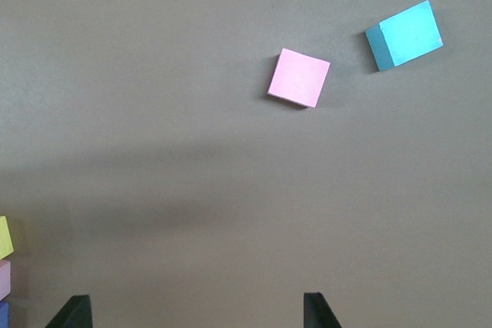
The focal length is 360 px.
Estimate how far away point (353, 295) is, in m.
0.562
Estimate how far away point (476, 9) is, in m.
0.472
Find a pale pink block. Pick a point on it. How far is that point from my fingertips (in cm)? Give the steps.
Where the fingertips would meet: at (198, 299), depth ≈ 16.4 cm
Pale pink block: at (299, 75), depth ≈ 45.3 cm
Ahead = object depth − fingertip depth = 45.3 − 16.4 = 28.9 cm
Right of the fingertips ≈ 10.8 cm
Down from the fingertips ≈ -17.6 cm
Distance = √(ahead² + right² + down²) = √(28.9² + 10.8² + (-17.6)²) = 35.5 cm
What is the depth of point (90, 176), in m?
0.563
